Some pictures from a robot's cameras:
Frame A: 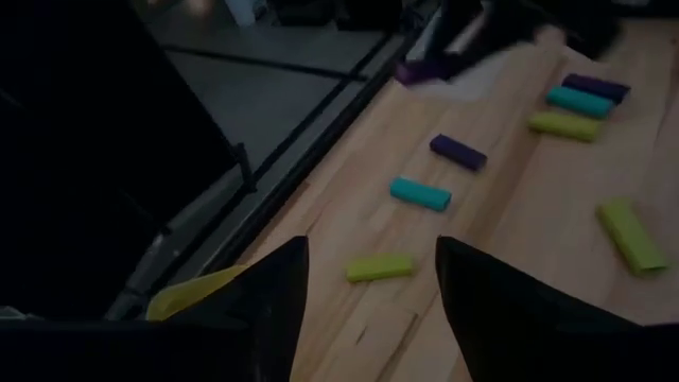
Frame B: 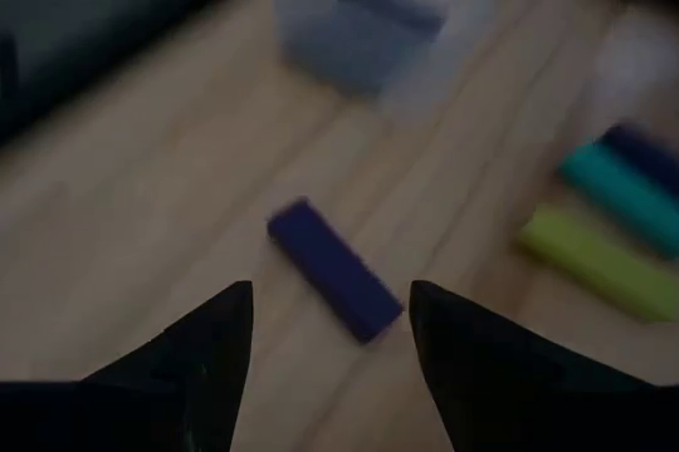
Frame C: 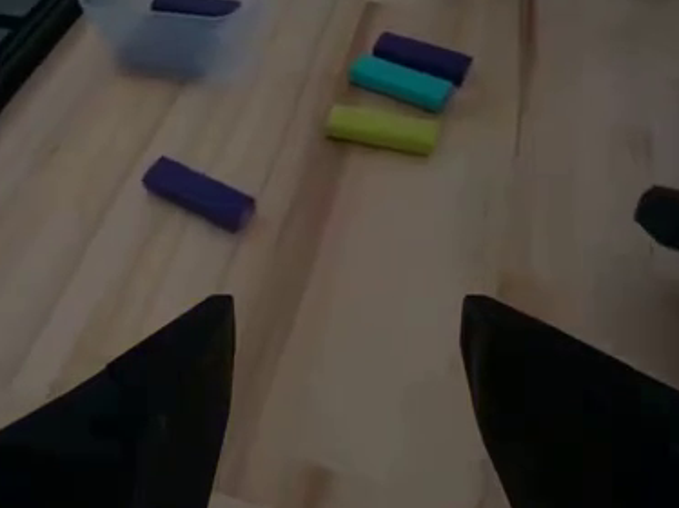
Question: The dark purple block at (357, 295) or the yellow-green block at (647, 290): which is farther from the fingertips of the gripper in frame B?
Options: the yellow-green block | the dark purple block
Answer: the yellow-green block

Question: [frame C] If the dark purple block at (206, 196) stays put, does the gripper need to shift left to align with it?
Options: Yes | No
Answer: Yes

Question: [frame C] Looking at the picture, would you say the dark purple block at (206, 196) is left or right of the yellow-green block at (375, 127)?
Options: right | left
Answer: left

